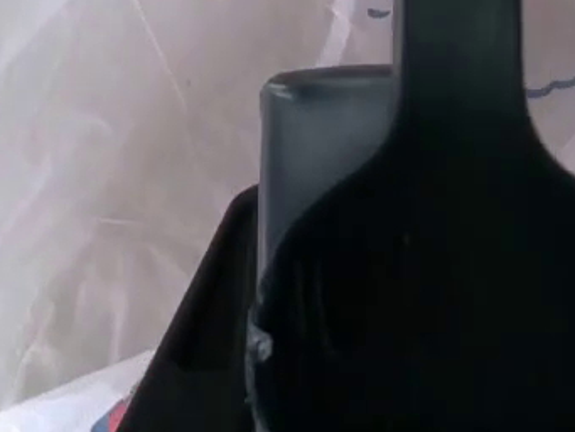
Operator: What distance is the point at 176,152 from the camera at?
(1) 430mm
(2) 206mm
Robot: 2
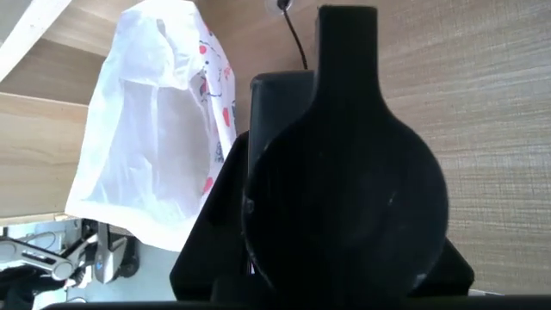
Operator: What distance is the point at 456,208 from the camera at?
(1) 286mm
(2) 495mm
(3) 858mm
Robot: 1
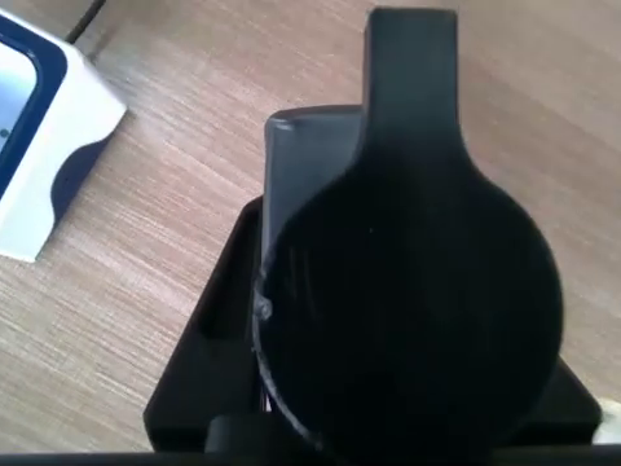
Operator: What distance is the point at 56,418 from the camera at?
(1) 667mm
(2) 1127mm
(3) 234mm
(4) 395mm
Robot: 3
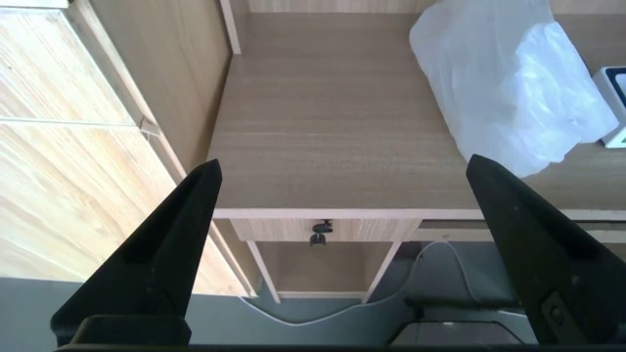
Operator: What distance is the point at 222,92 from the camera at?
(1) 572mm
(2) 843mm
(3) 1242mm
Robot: 1
